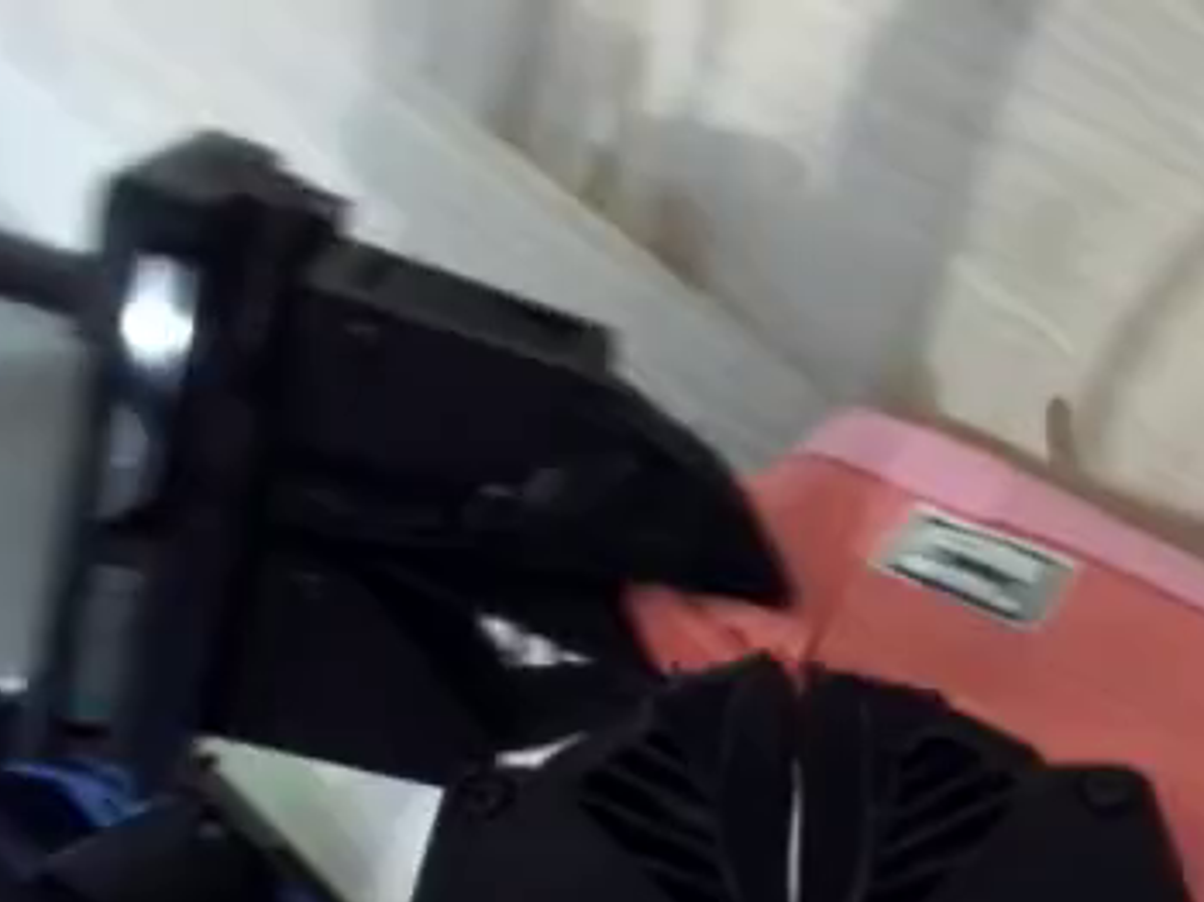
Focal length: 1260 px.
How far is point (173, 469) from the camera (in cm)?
18.9
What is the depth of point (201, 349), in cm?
18.4
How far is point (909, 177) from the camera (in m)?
0.28
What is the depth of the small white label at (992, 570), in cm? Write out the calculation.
True size ≈ 3.7 cm
Endpoints: (894, 530), (1056, 597)
Apparent size = √((1056 − 894)² + (597 − 530)²) = 175 px
Depth = focal length × true size ÷ apparent size = 1260 × 3.7 ÷ 175 = 26.6 cm
